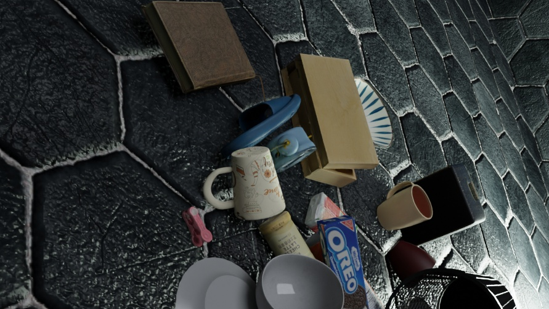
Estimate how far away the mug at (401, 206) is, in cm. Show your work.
Endpoints: (377, 218), (429, 198)
Real size: about 12.6 cm
Apparent size = sqrt((429 - 377)^2 + (218 - 198)^2) = 56 px
Focal length: about 570 px
Depth = focal length * real size / apparent size = 570 * 12.6 / 56 = 128.2 cm
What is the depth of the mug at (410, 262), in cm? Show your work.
Endpoints: (398, 240), (427, 269)
Real size: about 9.0 cm
Apparent size = sqrt((427 - 398)^2 + (269 - 240)^2) = 41 px
Depth = focal length * real size / apparent size = 570 * 9.0 / 41 = 125.1 cm
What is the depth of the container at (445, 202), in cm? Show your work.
Endpoints: (401, 232), (480, 202)
Real size: about 19.7 cm
Apparent size = sqrt((480 - 401)^2 + (232 - 202)^2) = 85 px
Depth = focal length * real size / apparent size = 570 * 19.7 / 85 = 132.1 cm
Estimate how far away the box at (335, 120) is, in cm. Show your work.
Endpoints: (305, 53), (341, 187)
Real size: about 28.0 cm
Apparent size = sqrt((341 - 305)^2 + (187 - 53)^2) = 139 px
Depth = focal length * real size / apparent size = 570 * 28.0 / 139 = 114.8 cm
